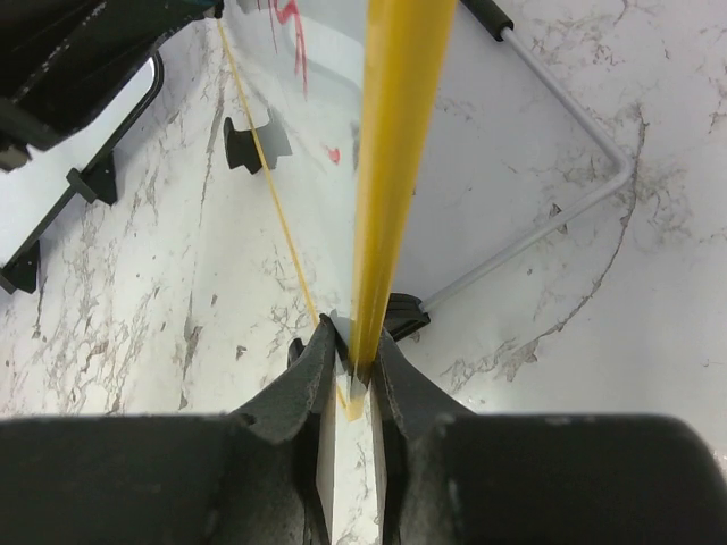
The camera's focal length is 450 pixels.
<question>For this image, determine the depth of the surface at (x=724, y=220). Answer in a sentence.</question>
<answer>The distance from the camera to the surface at (x=724, y=220) is 153 mm.</answer>
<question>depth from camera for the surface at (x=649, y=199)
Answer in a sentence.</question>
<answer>The camera is separated from the surface at (x=649, y=199) by 167 mm.</answer>
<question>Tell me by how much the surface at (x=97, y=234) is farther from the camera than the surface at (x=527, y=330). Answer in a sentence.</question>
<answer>Along the optical axis, the surface at (x=97, y=234) is offset behind the surface at (x=527, y=330) by 222 mm.</answer>
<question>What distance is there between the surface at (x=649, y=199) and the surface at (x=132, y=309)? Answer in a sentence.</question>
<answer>As the crow flies, the surface at (x=649, y=199) to the surface at (x=132, y=309) is 345 mm.</answer>
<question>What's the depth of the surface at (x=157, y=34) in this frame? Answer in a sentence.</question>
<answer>In this image, the depth of the surface at (x=157, y=34) is roughly 153 mm.</answer>
